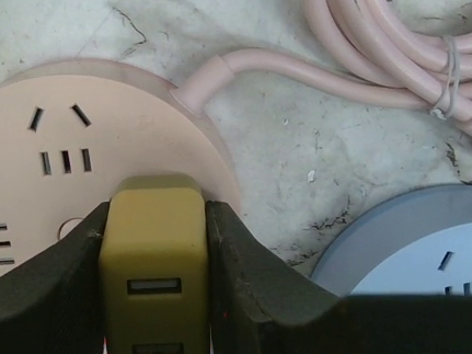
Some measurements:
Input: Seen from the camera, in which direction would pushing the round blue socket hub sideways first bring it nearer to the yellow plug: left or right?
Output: Left
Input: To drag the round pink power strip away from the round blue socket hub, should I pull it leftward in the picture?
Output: Yes
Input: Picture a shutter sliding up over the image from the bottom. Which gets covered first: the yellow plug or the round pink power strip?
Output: The yellow plug
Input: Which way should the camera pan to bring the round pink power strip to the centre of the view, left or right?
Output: Left
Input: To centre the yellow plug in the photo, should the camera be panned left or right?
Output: Left
